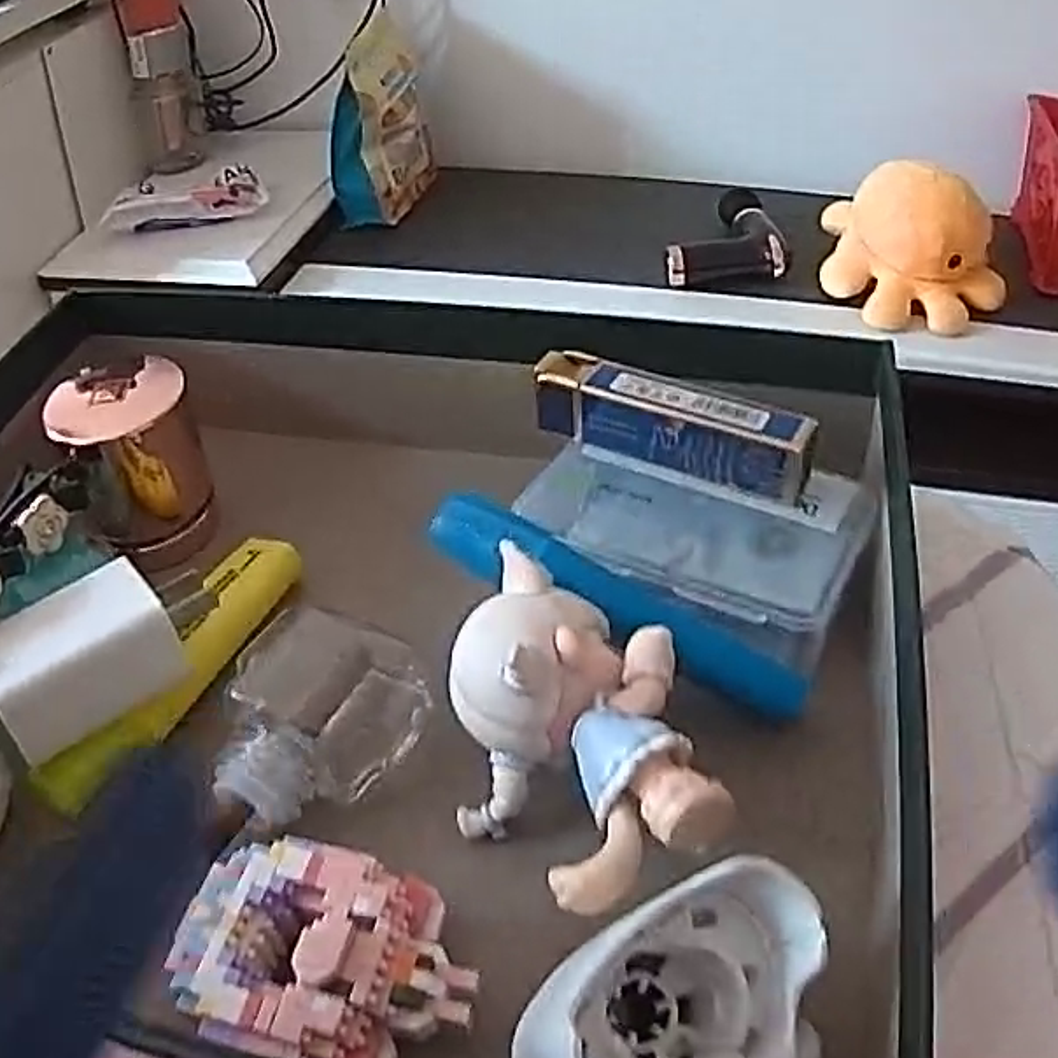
> If the gripper fingers can only open to 0.09 metres, is the yellow plush narrow enough to fit between them?
No.
> Tell me: right or left, which way does the yellow plush have to move to be centred across the width of the photo?
left
